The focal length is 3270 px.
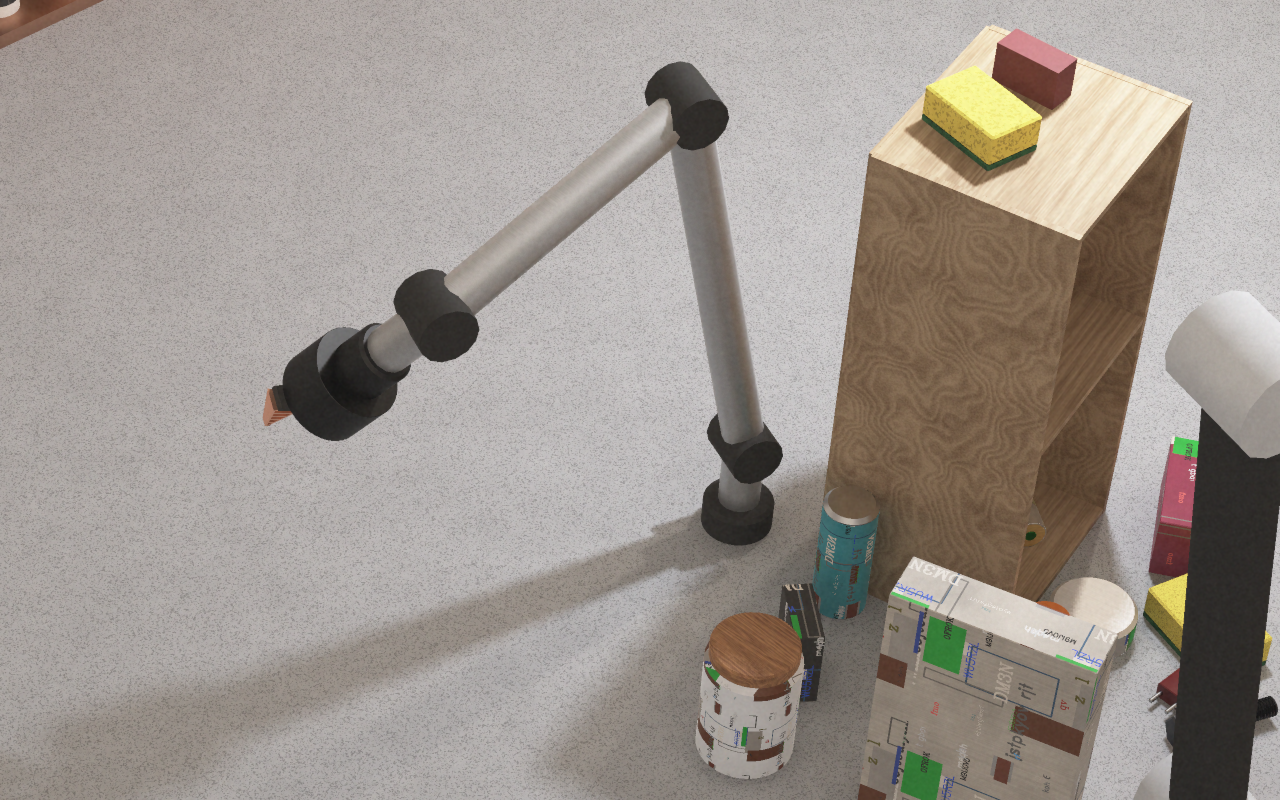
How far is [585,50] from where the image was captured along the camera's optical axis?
148.35 inches

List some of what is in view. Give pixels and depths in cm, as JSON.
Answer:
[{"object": "jar", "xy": [749, 695], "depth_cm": 287.8}, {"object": "can", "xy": [845, 551], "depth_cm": 304.8}]

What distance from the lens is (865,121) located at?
12.134ft

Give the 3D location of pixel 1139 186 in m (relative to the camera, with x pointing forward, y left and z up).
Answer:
(2.985, -0.456, 0.195)

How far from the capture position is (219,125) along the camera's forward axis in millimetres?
3625

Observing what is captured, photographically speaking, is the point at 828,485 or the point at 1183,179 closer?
the point at 828,485

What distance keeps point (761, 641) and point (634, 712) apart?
6.86 inches

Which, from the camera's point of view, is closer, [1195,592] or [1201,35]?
[1195,592]

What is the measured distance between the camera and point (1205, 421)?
2400 millimetres

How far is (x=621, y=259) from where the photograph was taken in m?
3.493

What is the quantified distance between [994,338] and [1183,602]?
399mm

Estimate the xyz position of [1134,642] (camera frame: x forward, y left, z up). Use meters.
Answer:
(3.115, -0.471, -0.231)

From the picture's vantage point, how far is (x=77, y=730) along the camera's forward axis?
2.956 m

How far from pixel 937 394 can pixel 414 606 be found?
21.36 inches

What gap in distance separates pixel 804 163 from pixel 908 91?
0.622ft

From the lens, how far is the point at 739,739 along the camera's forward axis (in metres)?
2.917

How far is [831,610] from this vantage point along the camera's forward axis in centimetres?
310.2
